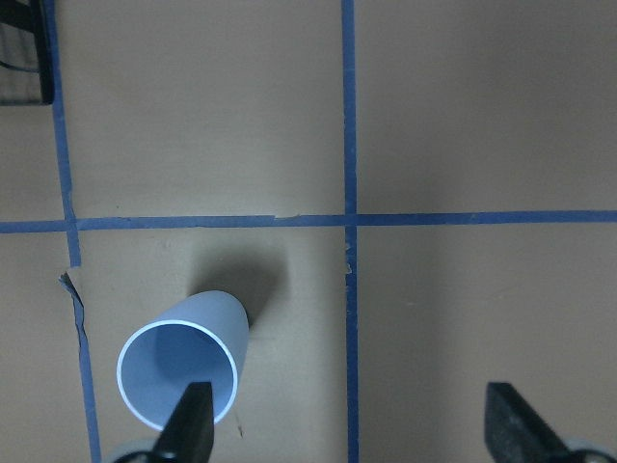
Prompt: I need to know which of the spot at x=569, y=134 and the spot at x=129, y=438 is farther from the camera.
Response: the spot at x=129, y=438

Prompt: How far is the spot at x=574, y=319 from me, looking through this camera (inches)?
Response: about 13.5 in

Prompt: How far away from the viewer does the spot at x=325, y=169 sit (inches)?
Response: about 12.9 in

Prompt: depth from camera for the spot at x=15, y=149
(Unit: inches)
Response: about 13.1 in

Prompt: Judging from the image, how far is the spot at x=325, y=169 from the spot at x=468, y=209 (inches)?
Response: about 4.3 in

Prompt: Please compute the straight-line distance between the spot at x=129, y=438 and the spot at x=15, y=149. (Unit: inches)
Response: about 9.7 in

